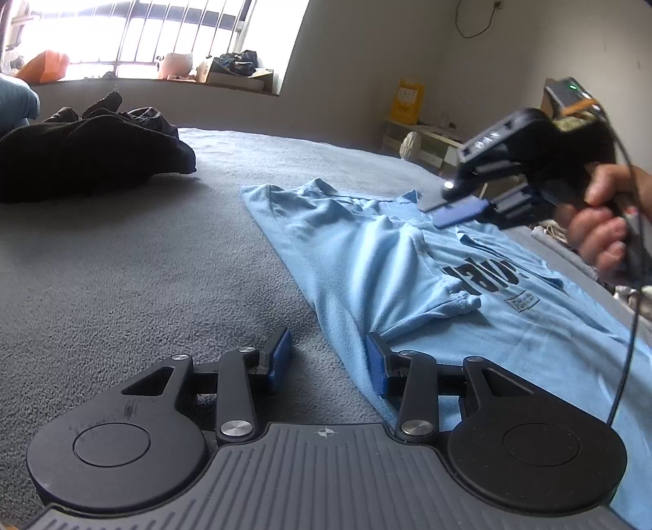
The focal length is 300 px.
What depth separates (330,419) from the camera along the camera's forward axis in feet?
0.37

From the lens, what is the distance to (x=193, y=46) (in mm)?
1427

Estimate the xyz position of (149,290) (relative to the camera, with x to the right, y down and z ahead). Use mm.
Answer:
(-104, 13, 158)

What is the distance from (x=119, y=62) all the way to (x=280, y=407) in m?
2.09

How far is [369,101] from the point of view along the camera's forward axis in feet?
5.25

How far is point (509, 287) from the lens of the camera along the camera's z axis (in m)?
0.28

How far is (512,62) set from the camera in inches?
53.93

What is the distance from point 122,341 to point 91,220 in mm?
148

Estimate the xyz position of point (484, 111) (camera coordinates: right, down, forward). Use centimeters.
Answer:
(101.9, -102.1, 160.5)

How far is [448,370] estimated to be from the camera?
0.309 feet

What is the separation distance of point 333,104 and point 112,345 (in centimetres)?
167.8

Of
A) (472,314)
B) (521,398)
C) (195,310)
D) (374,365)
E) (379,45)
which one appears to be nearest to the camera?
(521,398)

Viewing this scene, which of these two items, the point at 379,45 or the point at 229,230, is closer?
the point at 229,230

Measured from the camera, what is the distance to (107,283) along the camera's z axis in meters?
0.15

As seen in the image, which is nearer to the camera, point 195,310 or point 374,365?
point 374,365

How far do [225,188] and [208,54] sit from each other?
1860 mm

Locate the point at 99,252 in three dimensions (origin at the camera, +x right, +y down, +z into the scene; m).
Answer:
(-0.159, -0.011, 0.170)

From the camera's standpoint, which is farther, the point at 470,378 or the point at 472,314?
the point at 472,314

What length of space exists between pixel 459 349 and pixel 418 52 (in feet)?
6.80

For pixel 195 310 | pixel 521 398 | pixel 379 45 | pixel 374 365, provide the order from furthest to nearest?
pixel 379 45
pixel 195 310
pixel 374 365
pixel 521 398

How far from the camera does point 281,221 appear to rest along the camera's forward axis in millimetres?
264

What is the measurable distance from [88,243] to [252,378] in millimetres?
177

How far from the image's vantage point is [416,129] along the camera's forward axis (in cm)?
155.9
